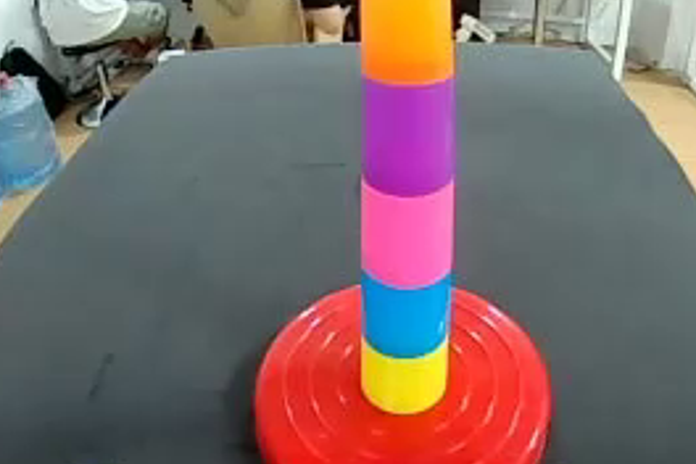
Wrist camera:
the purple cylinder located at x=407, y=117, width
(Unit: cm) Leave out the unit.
3.2
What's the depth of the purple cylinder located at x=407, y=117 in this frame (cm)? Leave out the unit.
19.0
